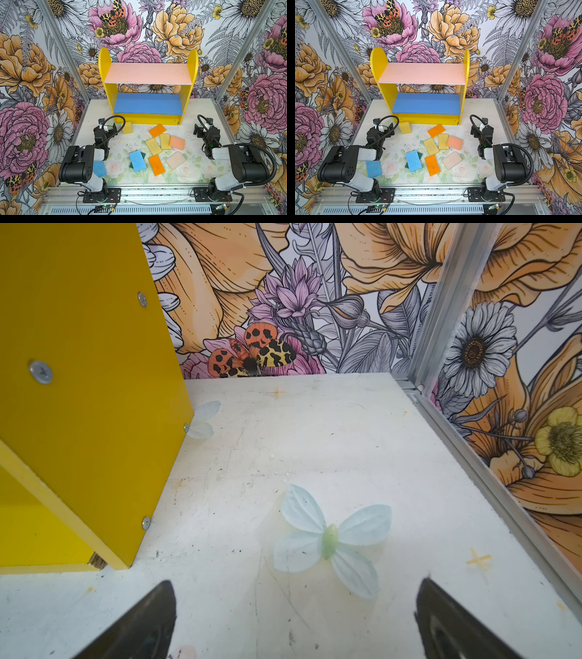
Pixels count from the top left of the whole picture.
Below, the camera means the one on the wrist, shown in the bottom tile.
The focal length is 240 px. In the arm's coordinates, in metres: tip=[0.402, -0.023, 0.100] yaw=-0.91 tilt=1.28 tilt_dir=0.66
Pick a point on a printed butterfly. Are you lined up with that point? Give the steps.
Printed butterfly: pixel (330, 540)
Going straight down, the gripper lands at: (292, 651)
Gap right in the picture ≈ 0.033 m
Gap up in the picture ≈ 0.073 m
Picture right, in the arm's axes = (cos(yaw), sin(yaw)) = (cos(-0.91), sin(-0.91)) = (0.614, -0.790)
Picture up, in the arm's axes = (-sin(yaw), cos(yaw)) = (0.790, 0.614)
Move = gap right × picture right + gap up × picture up = 0.033 × (0.614, -0.790) + 0.073 × (0.790, 0.614) = (0.078, 0.019) m
Target = tip + move = (0.402, -0.023) + (0.078, 0.019) = (0.480, -0.004) m
Distance to move = √(0.078² + 0.019²) = 0.080 m
Lined up (within 0.02 m)? 0.080 ≥ 0.02, so no
